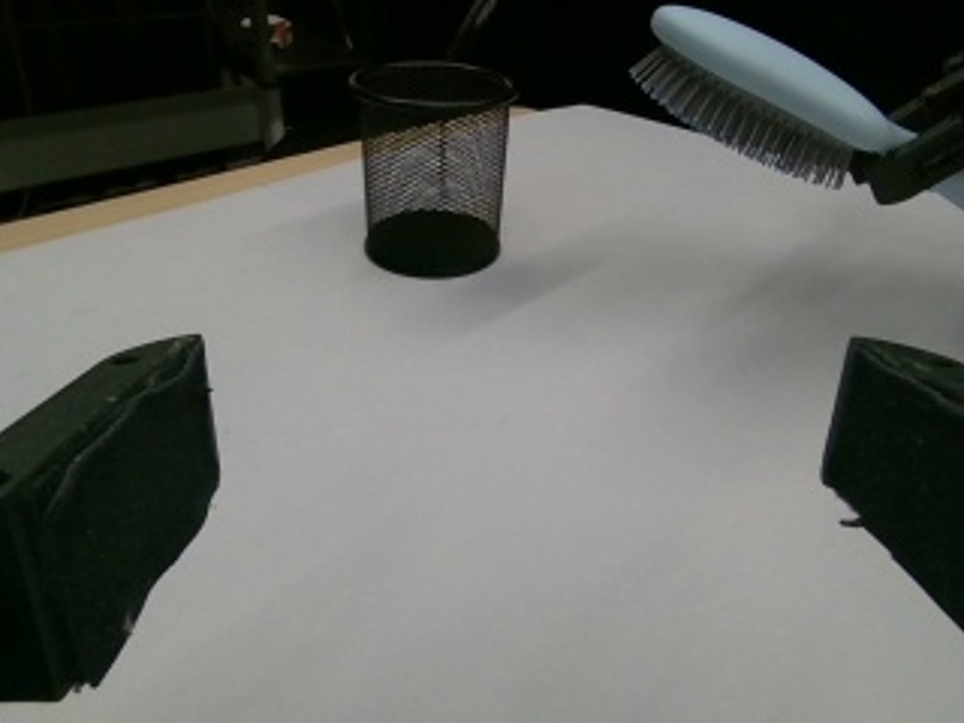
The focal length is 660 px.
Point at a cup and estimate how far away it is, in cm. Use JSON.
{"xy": [411, 197], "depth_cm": 34.7}
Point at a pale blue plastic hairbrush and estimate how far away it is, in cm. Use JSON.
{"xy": [733, 82], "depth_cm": 28.3}
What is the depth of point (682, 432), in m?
0.277
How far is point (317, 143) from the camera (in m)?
1.225
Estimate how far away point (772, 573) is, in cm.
21.8
